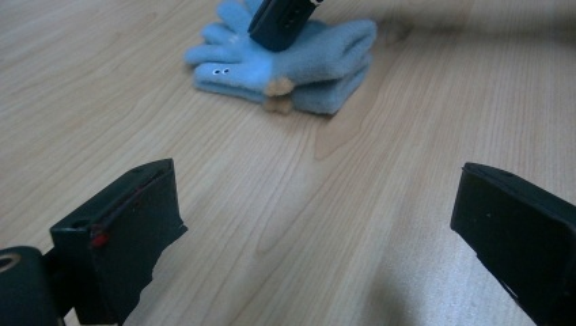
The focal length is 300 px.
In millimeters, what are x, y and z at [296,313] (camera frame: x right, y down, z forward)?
(4, 57, 110)

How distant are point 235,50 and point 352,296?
162mm

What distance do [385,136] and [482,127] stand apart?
57 mm

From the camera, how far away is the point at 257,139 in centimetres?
16.9

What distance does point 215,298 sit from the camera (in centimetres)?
11.5

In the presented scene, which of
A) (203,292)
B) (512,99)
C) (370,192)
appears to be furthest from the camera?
(512,99)

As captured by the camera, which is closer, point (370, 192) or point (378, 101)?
point (370, 192)

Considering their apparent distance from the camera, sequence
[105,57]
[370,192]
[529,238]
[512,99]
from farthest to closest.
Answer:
[105,57]
[512,99]
[370,192]
[529,238]

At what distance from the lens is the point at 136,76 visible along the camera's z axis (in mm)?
217

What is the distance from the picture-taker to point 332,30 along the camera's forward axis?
17.2cm

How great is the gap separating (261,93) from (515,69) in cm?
17.3

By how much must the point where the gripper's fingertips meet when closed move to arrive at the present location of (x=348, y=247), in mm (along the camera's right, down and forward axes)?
(16, 30, 13)

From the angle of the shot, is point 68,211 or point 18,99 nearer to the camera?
point 68,211

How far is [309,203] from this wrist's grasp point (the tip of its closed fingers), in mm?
31

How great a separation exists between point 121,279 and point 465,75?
0.222 m

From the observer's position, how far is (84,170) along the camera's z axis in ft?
0.530

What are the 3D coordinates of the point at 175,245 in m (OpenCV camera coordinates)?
(-0.049, 0.037, 0.130)

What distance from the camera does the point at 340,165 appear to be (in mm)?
154

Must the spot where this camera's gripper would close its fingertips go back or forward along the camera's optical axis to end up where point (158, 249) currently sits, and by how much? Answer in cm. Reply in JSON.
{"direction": "back", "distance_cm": 3.2}

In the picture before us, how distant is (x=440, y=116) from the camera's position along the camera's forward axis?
0.174 meters

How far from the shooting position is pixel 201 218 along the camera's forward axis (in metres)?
0.138

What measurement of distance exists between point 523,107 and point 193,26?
0.257 metres

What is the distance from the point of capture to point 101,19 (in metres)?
0.283

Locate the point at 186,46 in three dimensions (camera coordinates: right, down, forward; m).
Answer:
(-0.082, -0.095, 0.240)

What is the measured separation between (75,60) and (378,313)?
0.916 ft

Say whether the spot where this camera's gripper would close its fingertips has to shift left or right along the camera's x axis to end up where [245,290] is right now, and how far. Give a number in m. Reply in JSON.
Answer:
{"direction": "left", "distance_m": 0.027}

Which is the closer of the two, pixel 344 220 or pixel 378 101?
pixel 344 220
